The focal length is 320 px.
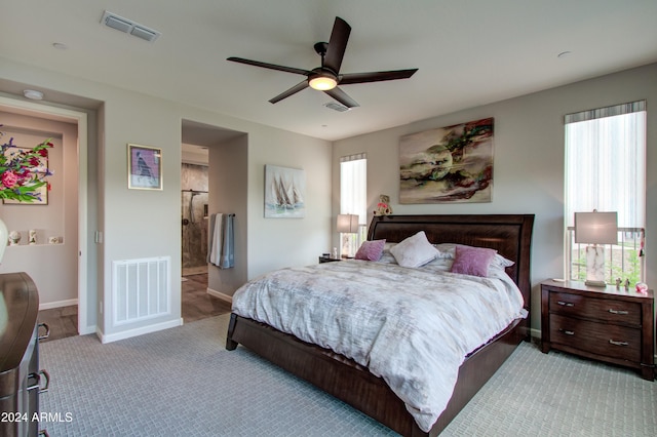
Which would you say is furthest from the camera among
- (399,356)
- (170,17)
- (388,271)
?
(388,271)

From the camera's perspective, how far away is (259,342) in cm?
303

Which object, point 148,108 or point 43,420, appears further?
point 148,108

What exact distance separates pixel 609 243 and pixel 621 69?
5.78ft

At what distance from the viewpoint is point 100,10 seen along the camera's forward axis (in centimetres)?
229

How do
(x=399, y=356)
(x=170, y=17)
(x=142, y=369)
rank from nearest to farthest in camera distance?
(x=399, y=356)
(x=170, y=17)
(x=142, y=369)

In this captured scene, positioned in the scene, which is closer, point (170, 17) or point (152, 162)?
point (170, 17)

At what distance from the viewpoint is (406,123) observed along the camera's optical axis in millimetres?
5000

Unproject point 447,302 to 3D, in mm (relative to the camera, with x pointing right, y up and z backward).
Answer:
(897, -633, -2395)

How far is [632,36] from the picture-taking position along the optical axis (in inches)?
102

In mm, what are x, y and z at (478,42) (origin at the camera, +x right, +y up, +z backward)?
(1274, 1492, -2684)

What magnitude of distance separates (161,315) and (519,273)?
436cm

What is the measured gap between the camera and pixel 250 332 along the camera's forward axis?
10.3 feet

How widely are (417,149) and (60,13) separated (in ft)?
13.8

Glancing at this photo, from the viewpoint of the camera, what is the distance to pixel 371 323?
2.21 m

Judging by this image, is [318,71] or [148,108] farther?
[148,108]

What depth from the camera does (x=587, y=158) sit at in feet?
11.3

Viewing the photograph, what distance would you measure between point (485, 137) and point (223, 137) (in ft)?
13.0

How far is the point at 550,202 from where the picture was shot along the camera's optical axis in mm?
3662

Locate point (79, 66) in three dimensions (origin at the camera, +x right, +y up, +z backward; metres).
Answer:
(-2.45, 1.50, -3.12)

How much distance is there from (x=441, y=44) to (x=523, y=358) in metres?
3.08

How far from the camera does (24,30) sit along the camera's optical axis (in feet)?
8.27

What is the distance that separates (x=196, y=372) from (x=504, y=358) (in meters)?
2.86
